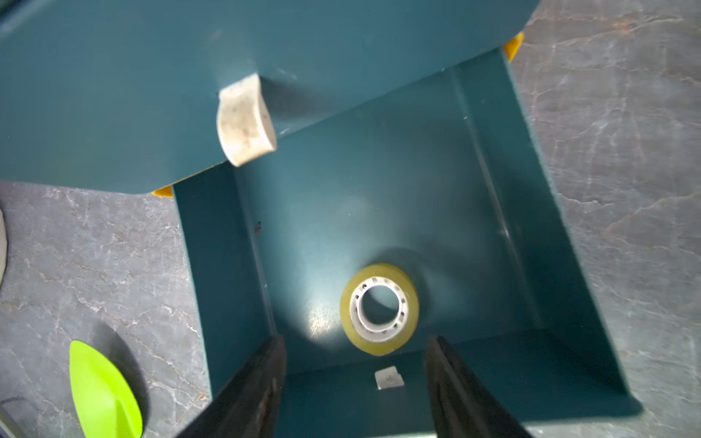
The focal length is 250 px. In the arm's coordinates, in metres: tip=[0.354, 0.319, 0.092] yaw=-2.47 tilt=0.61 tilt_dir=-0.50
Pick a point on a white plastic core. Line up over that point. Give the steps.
White plastic core: pixel (379, 329)
Going straight down, the gripper lands at: (381, 303)
Gap right in the image: about -0.001 m
Gap up in the image: about -0.014 m
Image right, in the arm's axes = (cos(yaw), sin(yaw)) = (cos(-2.47), sin(-2.47)) = (-0.783, -0.622)
Image up, in the arm's axes = (-sin(yaw), cos(yaw)) = (0.622, -0.783)
Move = gap right * image right + gap up * image up = -0.001 * (-0.783, -0.622) + (-0.014) * (0.622, -0.783) = (-0.008, 0.012) m
Target = tip + move = (0.354, 0.319) + (-0.008, 0.012) = (0.346, 0.331) m
Distance to move = sqrt((-0.008)^2 + 0.012^2) = 0.014 m
Lined up before the move (within 0.02 m)? 0.014 < 0.02, so yes
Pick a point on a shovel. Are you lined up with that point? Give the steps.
Shovel: pixel (102, 391)
Going straight down, the gripper lands at: (381, 303)
Gap right in the image: about -0.256 m
Gap up in the image: about -0.090 m
Image right, in the arm's axes = (cos(yaw), sin(yaw)) = (cos(-2.47), sin(-2.47)) = (-0.783, -0.622)
Image up, in the arm's axes = (-sin(yaw), cos(yaw)) = (0.622, -0.783)
Move = gap right * image right + gap up * image up = -0.256 * (-0.783, -0.622) + (-0.090) * (0.622, -0.783) = (0.144, 0.230) m
Target = tip + move = (0.354, 0.319) + (0.144, 0.230) = (0.498, 0.549) m
Distance to move = sqrt(0.144^2 + 0.230^2) = 0.271 m
Lined up (within 0.02 m)? 0.271 >= 0.02, so no
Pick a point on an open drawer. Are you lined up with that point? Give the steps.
Open drawer: pixel (493, 227)
Going straight down, the gripper lands at: (381, 303)
Gap right in the image: about 0.071 m
Gap up in the image: about 0.049 m
Image right, in the arm's axes = (cos(yaw), sin(yaw)) = (cos(-2.47), sin(-2.47)) = (-0.783, -0.622)
Image up, in the arm's axes = (-sin(yaw), cos(yaw)) = (0.622, -0.783)
Move = gap right * image right + gap up * image up = 0.071 * (-0.783, -0.622) + 0.049 * (0.622, -0.783) = (-0.025, -0.083) m
Target = tip + move = (0.354, 0.319) + (-0.025, -0.083) = (0.329, 0.236) m
Distance to move = sqrt((-0.025)^2 + (-0.083)^2) = 0.087 m
Lined up (within 0.02 m)? 0.087 >= 0.02, so no
